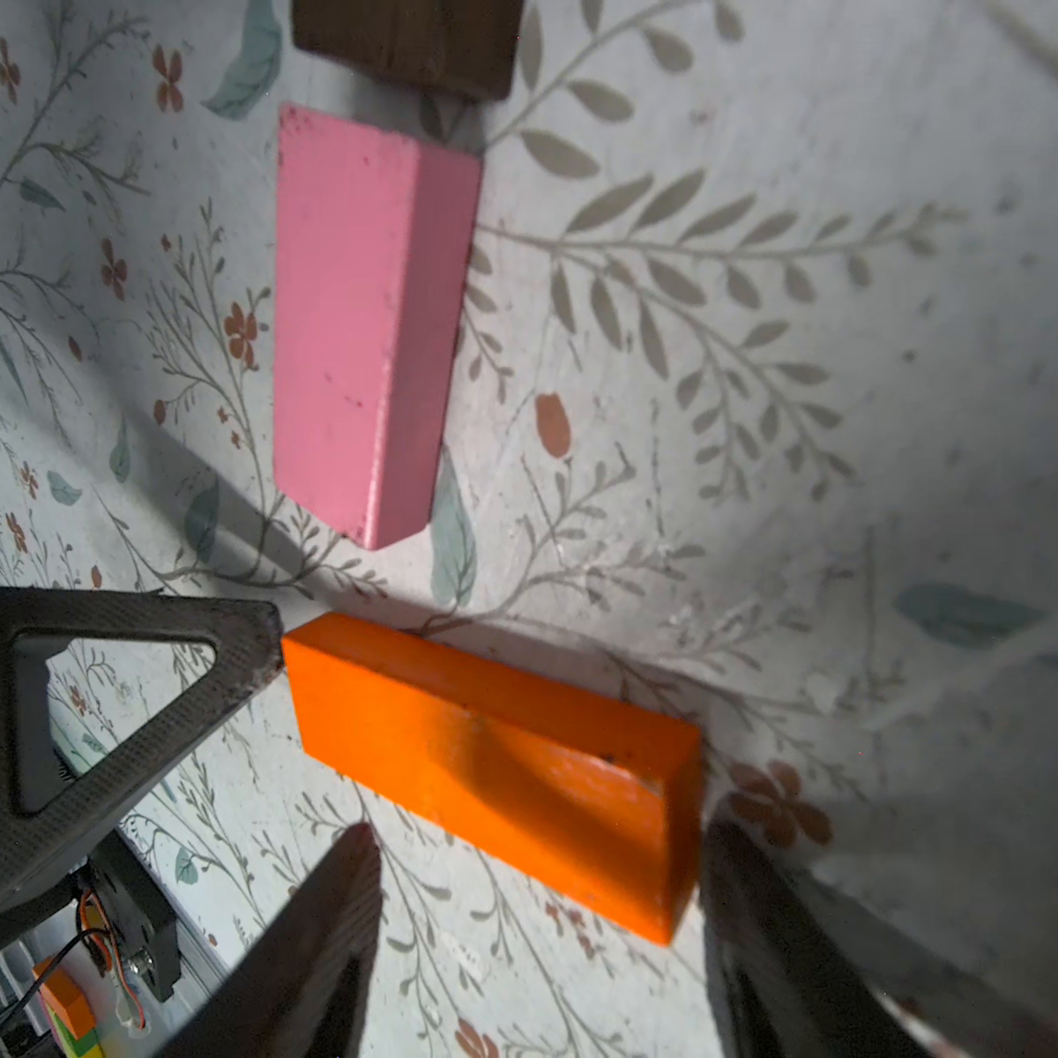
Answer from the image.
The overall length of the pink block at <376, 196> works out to 59 mm.
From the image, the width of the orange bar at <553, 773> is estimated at 30 mm.
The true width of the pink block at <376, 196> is 31 mm.
